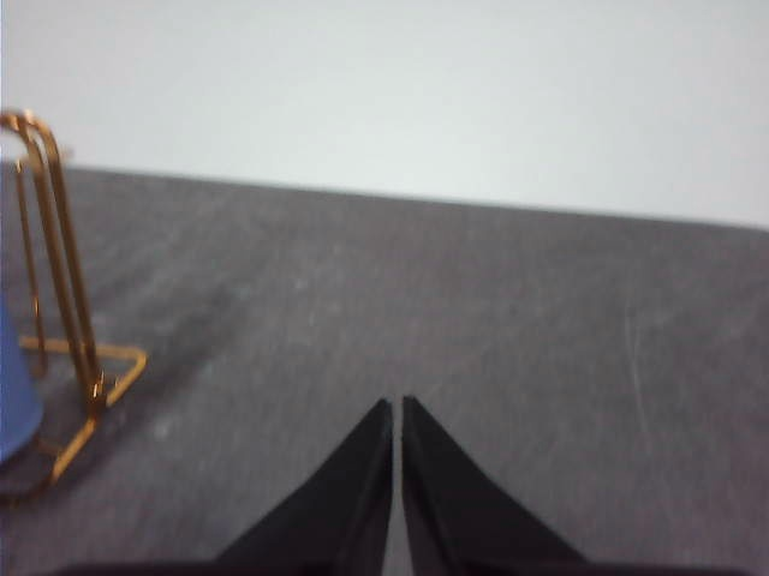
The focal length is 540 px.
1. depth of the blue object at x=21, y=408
10.0 in.
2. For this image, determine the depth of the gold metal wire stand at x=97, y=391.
12.2 in.
